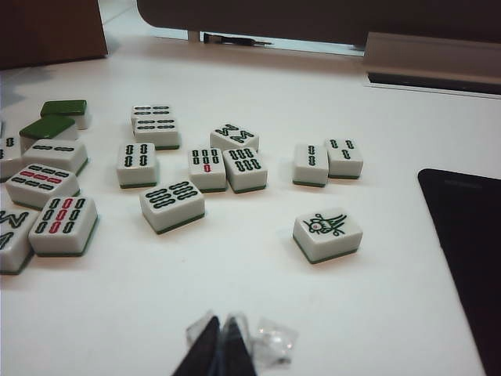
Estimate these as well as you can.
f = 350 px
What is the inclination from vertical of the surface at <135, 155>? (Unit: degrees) 89
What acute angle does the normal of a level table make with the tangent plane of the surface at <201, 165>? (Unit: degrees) 90
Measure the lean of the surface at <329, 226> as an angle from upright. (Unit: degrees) 89
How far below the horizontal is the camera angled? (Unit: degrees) 37
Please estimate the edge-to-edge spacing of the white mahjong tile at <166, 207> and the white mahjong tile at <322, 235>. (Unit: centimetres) 8
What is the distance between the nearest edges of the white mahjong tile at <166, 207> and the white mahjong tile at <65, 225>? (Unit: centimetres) 3
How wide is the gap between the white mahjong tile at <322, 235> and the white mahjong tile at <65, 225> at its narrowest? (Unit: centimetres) 15
